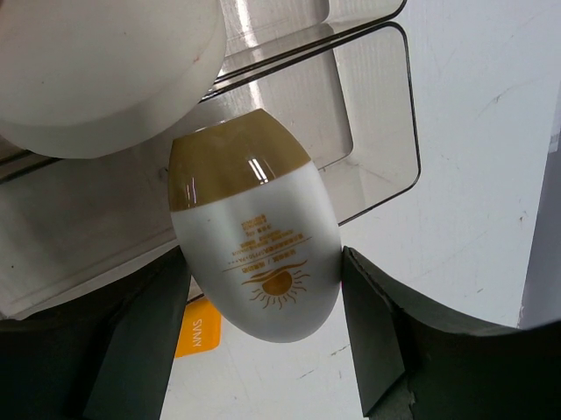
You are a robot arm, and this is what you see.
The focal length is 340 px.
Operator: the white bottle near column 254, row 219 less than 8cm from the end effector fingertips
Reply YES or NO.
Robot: YES.
